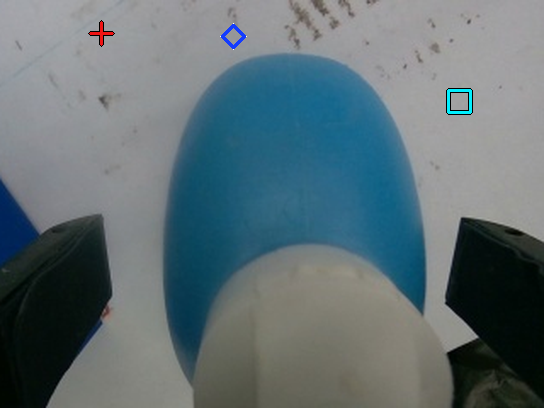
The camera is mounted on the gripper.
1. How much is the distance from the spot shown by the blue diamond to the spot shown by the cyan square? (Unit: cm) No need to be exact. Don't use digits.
fourteen centimetres
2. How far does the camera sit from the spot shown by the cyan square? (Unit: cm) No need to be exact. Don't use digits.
twenty-three centimetres
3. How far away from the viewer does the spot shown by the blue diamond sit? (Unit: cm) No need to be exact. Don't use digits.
twenty-one centimetres
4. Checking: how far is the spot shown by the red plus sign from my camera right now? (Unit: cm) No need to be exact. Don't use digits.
twenty centimetres
